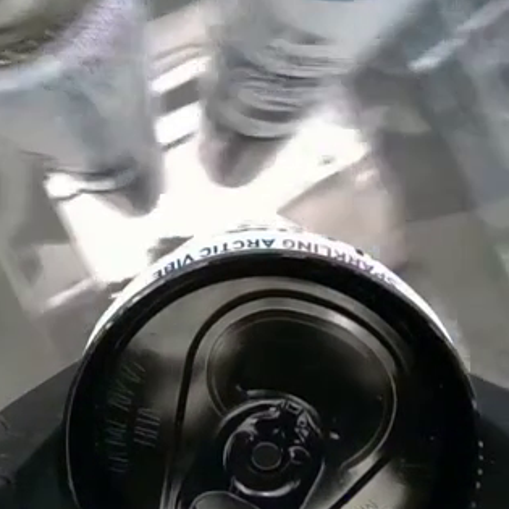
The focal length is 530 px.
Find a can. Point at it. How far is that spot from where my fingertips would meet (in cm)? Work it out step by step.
Where the fingertips would meet: at (251, 375), depth ~ 11.0 cm
Can: at (272, 429), depth ~ 7.4 cm
Ahead = object depth - fingertip depth = 7.4 - 11.0 = -3.6 cm
Right of the fingertips ~ 0.0 cm
Down from the fingertips ~ 0.1 cm
Total distance = sqrt(ahead**2 + right**2 + down**2) = sqrt((-3.6)**2 + 0.0**2 + 0.1**2) = 3.6 cm
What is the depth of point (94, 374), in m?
0.07
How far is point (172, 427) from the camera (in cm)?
7.5
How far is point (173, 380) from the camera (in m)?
0.07
